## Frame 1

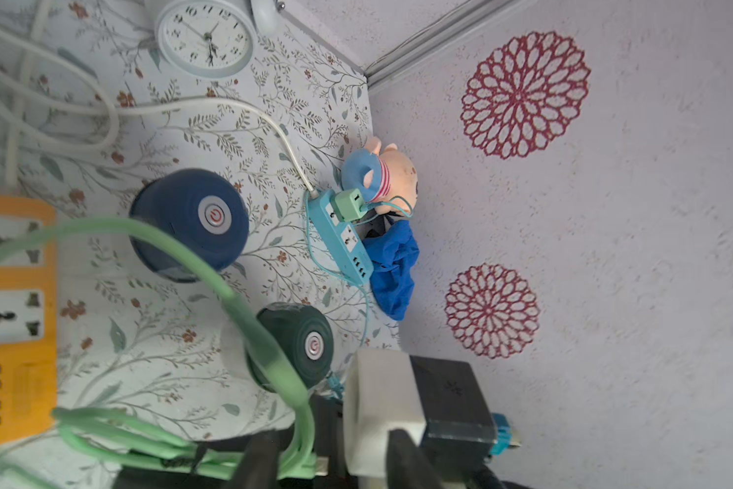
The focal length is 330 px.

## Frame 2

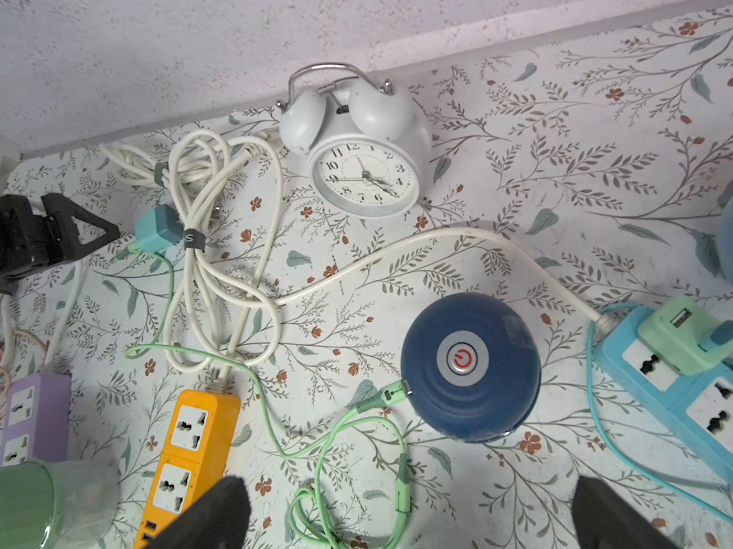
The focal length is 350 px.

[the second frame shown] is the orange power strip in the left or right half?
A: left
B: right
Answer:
A
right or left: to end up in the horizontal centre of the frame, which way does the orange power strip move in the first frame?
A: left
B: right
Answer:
B
